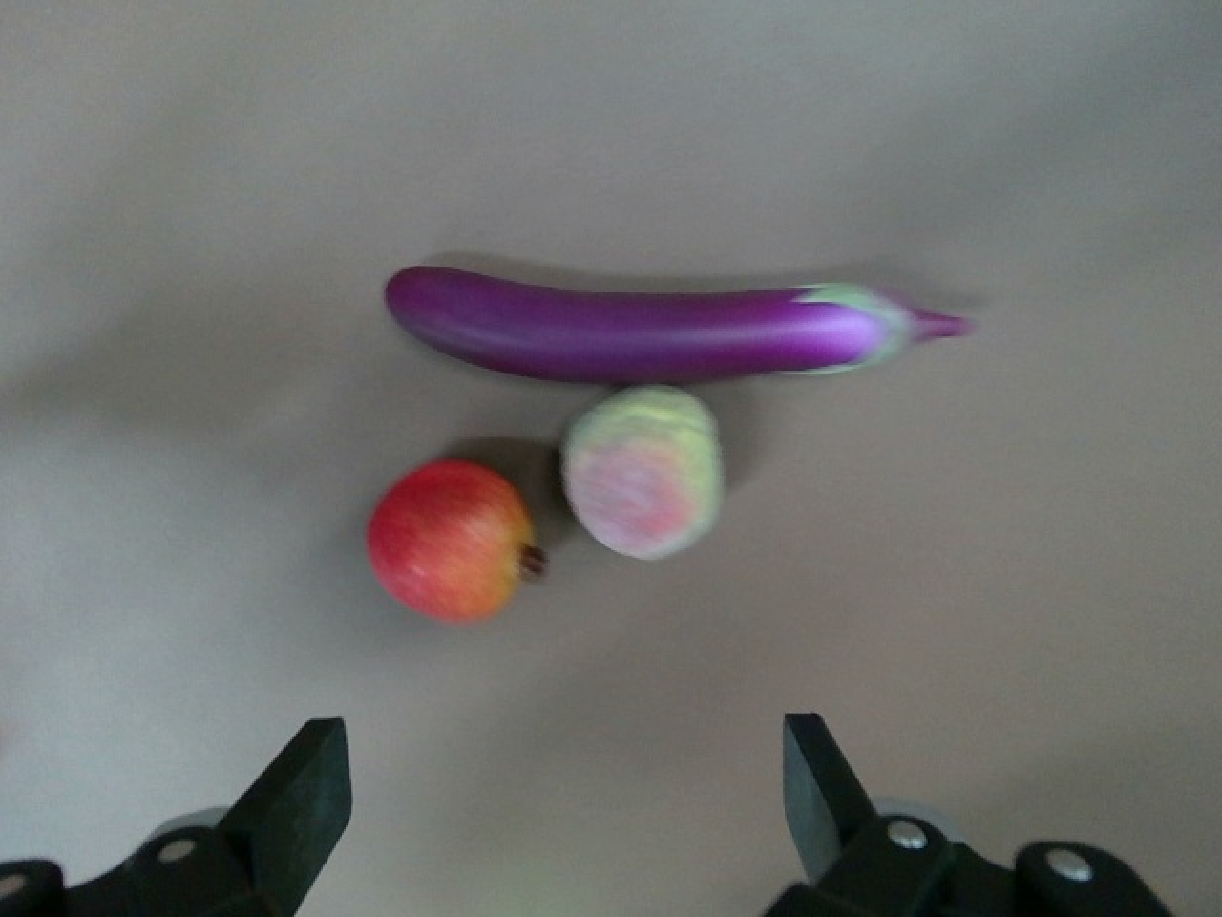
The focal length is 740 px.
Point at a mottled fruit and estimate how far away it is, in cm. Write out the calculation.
Position in the image: (644, 472)
Edge pixels: (628, 390), (657, 559)
Apparent size = √((657 - 628)² + (559 - 390)²) = 171 px
Physical size ≈ 7.7 cm
Depth = focal length · physical size / apparent size = 740 · 7.7 / 171 = 33.3 cm
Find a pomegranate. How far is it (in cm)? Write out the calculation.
Position in the image: (451, 543)
Edge pixels: (401, 603), (502, 478)
Apparent size = √((502 - 401)² + (603 - 478)²) = 161 px
Physical size ≈ 7.6 cm
Depth = focal length · physical size / apparent size = 740 · 7.6 / 161 = 34.9 cm
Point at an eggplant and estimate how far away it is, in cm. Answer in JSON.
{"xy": [648, 331], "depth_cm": 31.3}
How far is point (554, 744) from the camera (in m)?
0.456
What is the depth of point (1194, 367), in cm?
32.9
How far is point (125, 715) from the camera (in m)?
0.472
